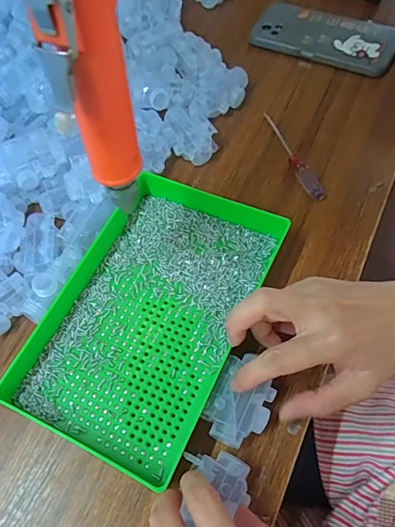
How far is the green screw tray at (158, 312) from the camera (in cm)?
34.4
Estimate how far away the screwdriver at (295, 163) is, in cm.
42.4
